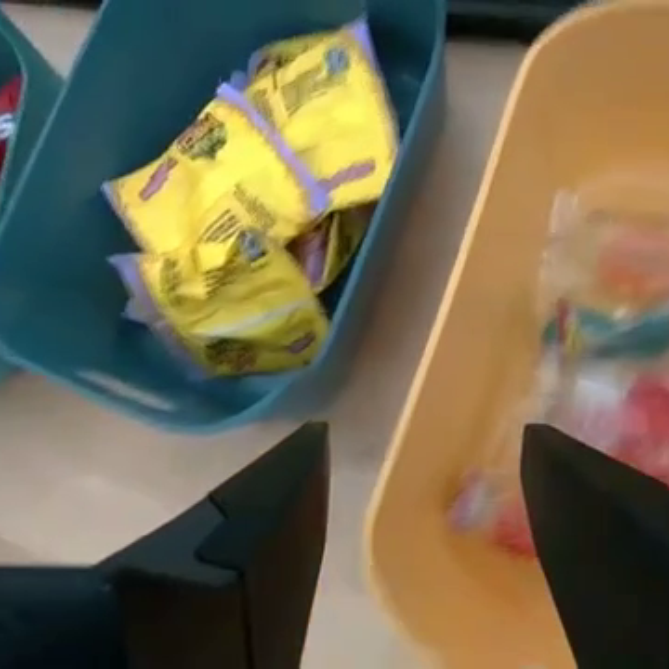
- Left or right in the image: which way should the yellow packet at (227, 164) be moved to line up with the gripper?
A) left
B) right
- B) right
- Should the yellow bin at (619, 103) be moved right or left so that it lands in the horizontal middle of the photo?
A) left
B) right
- A) left
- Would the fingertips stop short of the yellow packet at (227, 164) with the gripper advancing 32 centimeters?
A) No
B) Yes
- A) No
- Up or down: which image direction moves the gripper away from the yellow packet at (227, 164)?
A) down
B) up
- A) down
